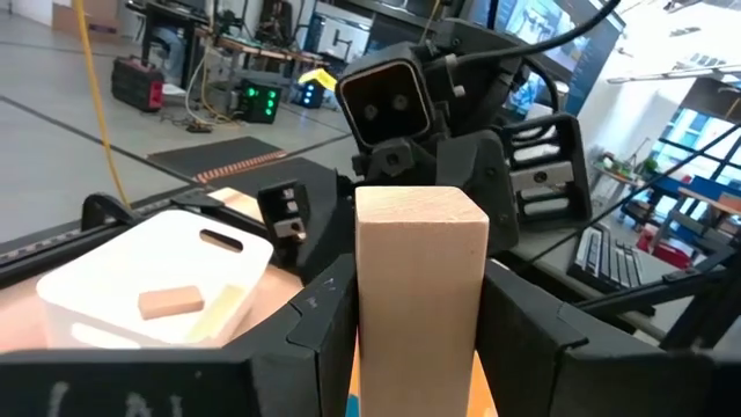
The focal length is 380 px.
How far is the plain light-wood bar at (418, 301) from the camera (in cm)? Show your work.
Real span ~ 2.9 cm
Endpoints: (359, 301), (479, 301)
Span in pixels = 479 - 359 = 120 px
Depth = focal length * real span / span in pixels = 380 * 2.9 / 120 = 9.2 cm
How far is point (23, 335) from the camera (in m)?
0.328
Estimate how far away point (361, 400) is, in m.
0.097
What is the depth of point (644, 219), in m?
4.600
